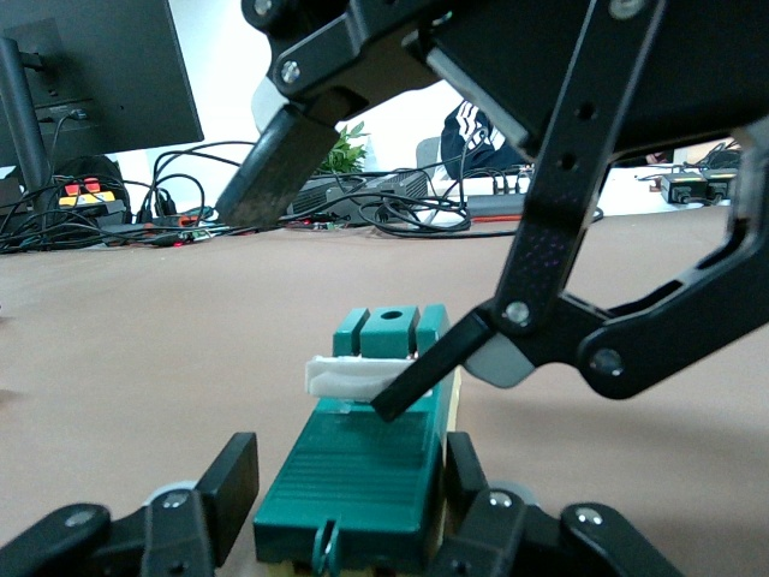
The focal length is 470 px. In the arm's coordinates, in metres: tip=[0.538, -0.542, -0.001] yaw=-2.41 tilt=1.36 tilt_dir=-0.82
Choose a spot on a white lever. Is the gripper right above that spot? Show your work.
White lever: at (349, 375)
Spot straight below the gripper: (358, 470)
Gap right in the image ≈ 0.003 m
Gap up in the image ≈ -0.010 m, after correcting for the viewing angle (in raw pixels, the point is above the landing spot)
Image right, in the arm's axes = (cos(yaw), sin(yaw)) = (cos(-2.41), sin(-2.41)) = (-0.744, -0.668)
Image up, in the arm's axes = (-sin(yaw), cos(yaw)) = (0.668, -0.744)
Move = gap right × image right + gap up × image up = 0.003 × (-0.744, -0.668) + (-0.010) × (0.668, -0.744) = (-0.009, 0.005) m
New position = tip + move = (0.538, -0.542) + (-0.009, 0.005) = (0.529, -0.537) m
Length of the move = √((-0.009)² + 0.005²) = 0.010 m
Lined up (within 0.02 m)? 0.010 < 0.02, so yes
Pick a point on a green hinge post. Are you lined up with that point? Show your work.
Green hinge post: at (391, 331)
Spot straight below the gripper: (358, 470)
Gap right in the image ≈ 0.016 m
Gap up in the image ≈ 0.021 m
Image right, in the arm's axes = (cos(yaw), sin(yaw)) = (cos(-2.41), sin(-2.41)) = (-0.744, -0.668)
Image up, in the arm's axes = (-sin(yaw), cos(yaw)) = (0.668, -0.744)
Move = gap right × image right + gap up × image up = 0.016 × (-0.744, -0.668) + 0.021 × (0.668, -0.744) = (0.002, -0.026) m
New position = tip + move = (0.538, -0.542) + (0.002, -0.026) = (0.540, -0.568) m
Length of the move = √(0.002² + (-0.026)²) = 0.026 m
Lined up (within 0.02 m)? 0.026 ≥ 0.02, so no
